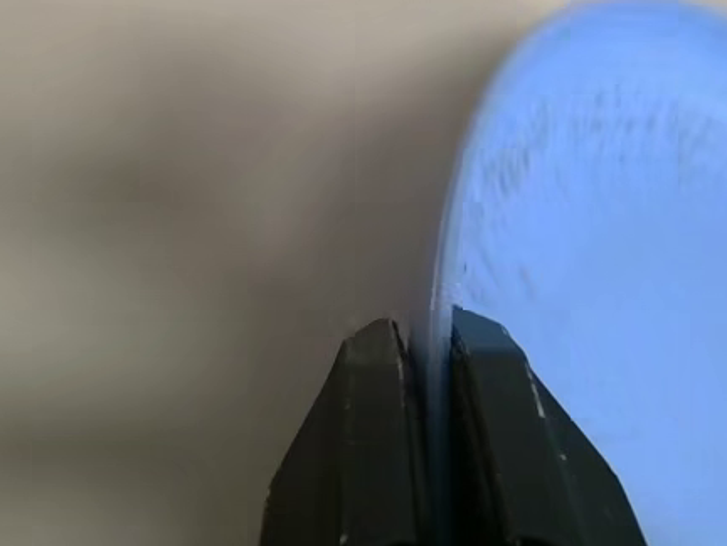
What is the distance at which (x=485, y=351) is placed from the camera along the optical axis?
0.077 meters

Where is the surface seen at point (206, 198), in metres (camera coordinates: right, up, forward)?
(-0.033, 0.015, 0.137)

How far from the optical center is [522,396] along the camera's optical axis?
0.072 meters

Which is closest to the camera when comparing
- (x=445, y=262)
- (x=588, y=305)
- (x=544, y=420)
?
(x=544, y=420)

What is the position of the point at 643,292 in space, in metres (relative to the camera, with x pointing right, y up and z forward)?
(0.061, -0.004, 0.146)

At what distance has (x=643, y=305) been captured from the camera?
14.4cm

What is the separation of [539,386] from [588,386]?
0.059 meters

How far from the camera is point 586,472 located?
66mm

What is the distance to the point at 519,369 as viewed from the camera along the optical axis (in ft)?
0.246

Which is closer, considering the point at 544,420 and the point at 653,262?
the point at 544,420

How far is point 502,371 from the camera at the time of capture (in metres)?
0.075

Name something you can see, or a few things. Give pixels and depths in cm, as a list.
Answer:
- blue plate (658, 300): 14.7 cm

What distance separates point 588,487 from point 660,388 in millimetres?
82

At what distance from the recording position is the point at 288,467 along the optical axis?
66 millimetres

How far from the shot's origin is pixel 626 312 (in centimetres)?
14.0

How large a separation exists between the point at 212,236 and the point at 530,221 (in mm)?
63

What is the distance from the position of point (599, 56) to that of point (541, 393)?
0.100 m

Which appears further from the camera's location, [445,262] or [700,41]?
[700,41]
